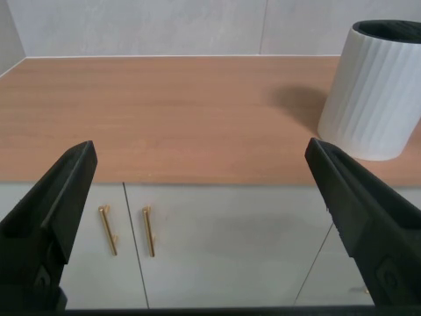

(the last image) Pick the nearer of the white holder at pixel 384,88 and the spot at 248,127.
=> The white holder at pixel 384,88
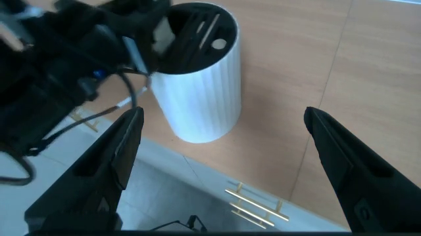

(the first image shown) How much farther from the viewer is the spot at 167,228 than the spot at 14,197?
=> Approximately 9.6 centimeters
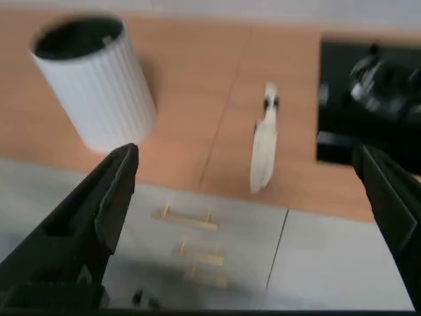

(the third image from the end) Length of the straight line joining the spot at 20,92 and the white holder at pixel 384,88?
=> Approximately 80.5 centimeters
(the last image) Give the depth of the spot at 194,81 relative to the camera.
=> Approximately 67.8 centimeters
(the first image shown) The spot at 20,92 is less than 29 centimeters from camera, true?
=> No
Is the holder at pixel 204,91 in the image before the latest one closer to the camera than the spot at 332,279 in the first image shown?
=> Yes
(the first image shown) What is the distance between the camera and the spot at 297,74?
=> Approximately 86.3 centimeters
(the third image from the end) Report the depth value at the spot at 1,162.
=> Approximately 47.6 centimeters
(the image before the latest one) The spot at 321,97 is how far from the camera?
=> Approximately 46.9 centimeters
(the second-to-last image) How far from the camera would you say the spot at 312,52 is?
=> Approximately 54.3 centimeters
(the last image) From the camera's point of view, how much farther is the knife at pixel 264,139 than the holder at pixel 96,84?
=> Approximately 10.0 centimeters
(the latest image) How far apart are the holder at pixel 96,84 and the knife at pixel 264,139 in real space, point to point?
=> Approximately 29.8 centimeters
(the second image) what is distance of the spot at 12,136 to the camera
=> Approximately 18.6 centimeters
